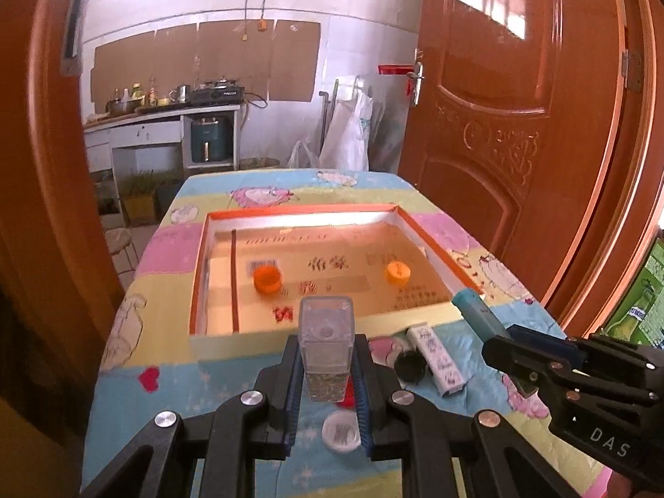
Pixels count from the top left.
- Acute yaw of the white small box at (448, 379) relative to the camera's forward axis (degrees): 21
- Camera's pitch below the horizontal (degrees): 32
